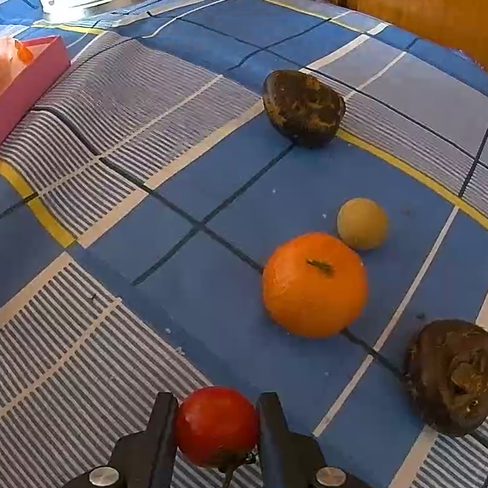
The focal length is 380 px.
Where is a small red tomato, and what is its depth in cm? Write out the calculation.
Pixel: (215, 421)
Edge pixels: (191, 461), (246, 398)
Span in pixels = sqrt((246 - 191)**2 + (461 - 398)**2) = 84 px
Real span ~ 2.5 cm
Distance = focal length * real span / span in pixels = 380 * 2.5 / 84 = 11.3 cm
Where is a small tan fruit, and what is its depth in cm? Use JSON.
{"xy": [364, 225], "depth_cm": 15.7}
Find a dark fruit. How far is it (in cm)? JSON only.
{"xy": [454, 360], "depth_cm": 12.2}
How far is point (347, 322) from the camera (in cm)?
13.2
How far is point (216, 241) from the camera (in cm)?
17.3
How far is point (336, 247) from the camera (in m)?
0.133
